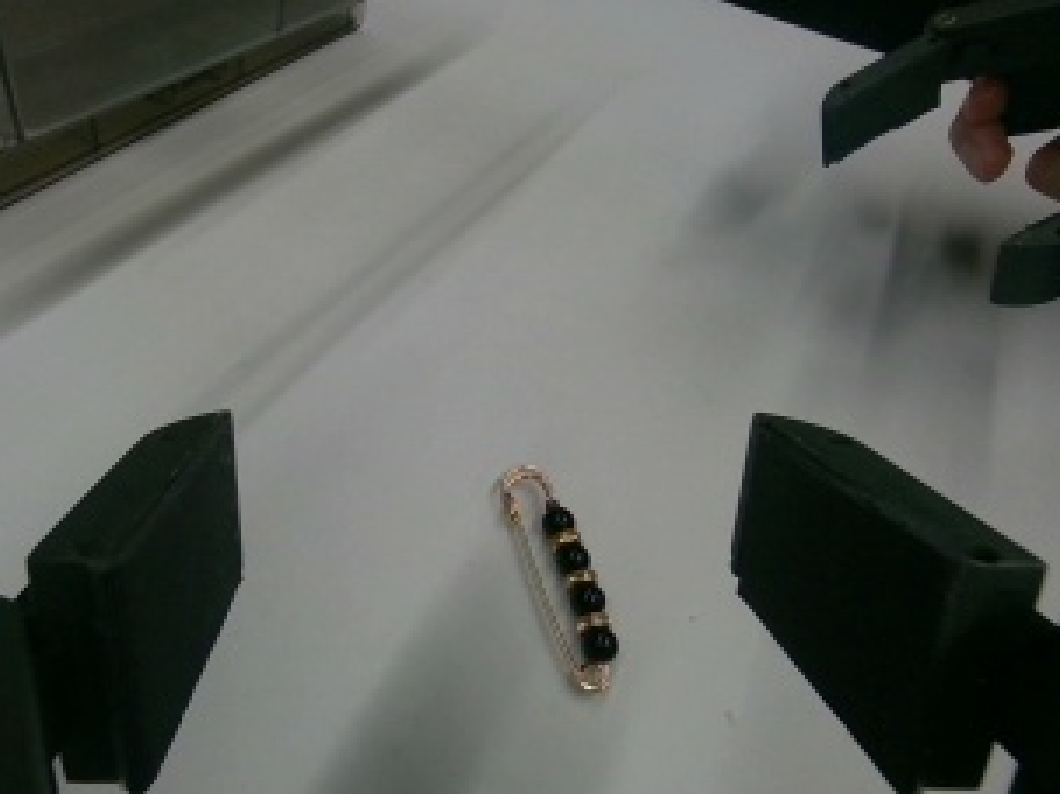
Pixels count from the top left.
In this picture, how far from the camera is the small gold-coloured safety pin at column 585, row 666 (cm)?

Depth: 15.6 cm.

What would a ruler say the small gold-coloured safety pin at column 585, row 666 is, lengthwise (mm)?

54 mm or so.

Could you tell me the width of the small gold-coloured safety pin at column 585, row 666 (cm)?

I'd say 1.4 cm.

